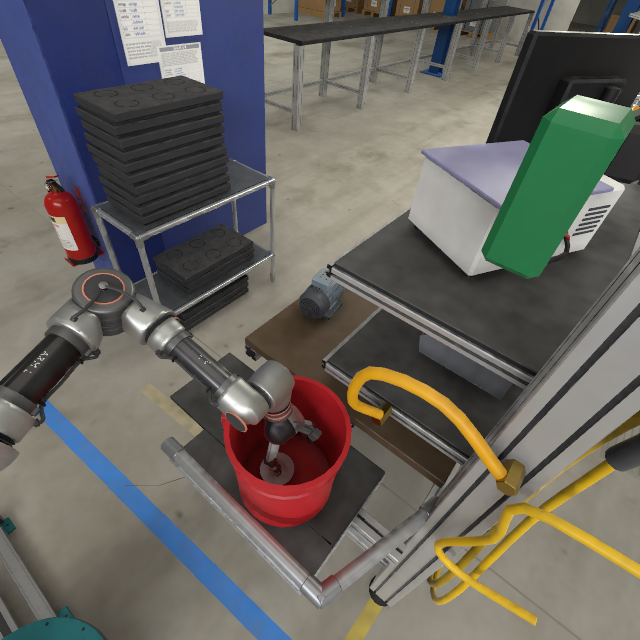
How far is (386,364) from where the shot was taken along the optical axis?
941mm

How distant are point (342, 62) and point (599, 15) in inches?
645.49

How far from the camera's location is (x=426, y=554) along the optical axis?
935mm

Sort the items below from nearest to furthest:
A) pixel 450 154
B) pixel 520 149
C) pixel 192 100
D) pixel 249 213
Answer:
pixel 450 154
pixel 520 149
pixel 192 100
pixel 249 213

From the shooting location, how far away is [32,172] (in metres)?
3.396

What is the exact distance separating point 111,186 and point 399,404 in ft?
5.045

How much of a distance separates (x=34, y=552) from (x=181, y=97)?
1824 mm

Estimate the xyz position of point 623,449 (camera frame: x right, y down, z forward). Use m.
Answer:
(0.394, 0.168, 0.495)

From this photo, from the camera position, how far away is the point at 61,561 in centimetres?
140.0

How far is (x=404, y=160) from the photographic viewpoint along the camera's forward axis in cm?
430.1

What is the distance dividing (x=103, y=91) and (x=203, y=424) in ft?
4.468

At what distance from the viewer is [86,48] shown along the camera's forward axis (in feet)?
5.131

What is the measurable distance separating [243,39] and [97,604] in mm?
2668

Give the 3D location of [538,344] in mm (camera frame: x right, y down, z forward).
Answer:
(361, 40, 630)

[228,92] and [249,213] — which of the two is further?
[249,213]

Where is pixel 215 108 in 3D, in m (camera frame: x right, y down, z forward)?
(-0.452, -0.914, 1.648)

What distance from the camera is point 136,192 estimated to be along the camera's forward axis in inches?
60.99

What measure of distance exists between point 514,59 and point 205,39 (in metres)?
10.277

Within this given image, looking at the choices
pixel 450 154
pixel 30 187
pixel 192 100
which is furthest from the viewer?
pixel 30 187

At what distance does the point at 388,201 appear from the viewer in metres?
3.581

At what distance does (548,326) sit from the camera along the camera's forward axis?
0.663 metres

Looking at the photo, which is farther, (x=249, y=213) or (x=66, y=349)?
(x=249, y=213)

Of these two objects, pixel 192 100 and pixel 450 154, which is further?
pixel 192 100
